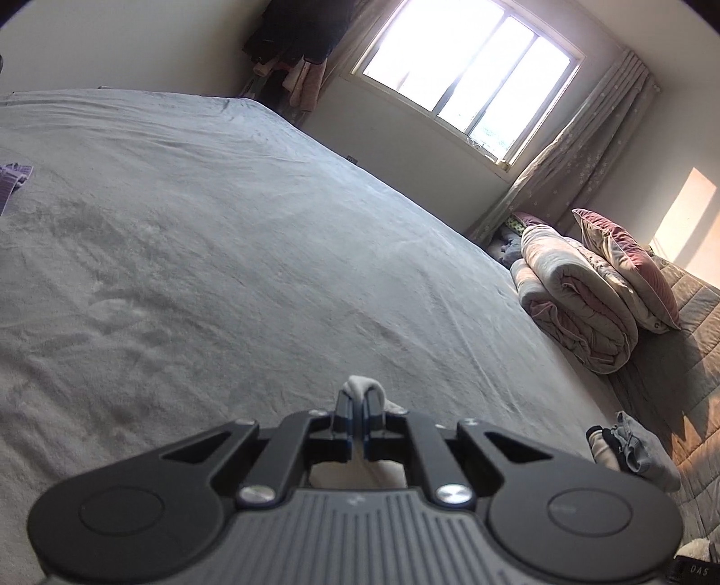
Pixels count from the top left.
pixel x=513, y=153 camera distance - 2138 mm
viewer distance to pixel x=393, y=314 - 466 mm
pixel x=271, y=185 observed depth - 605 mm
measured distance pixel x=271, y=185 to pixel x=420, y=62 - 2280 mm
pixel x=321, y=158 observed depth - 1103 mm
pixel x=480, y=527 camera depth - 52 mm
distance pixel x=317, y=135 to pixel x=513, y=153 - 1498 mm
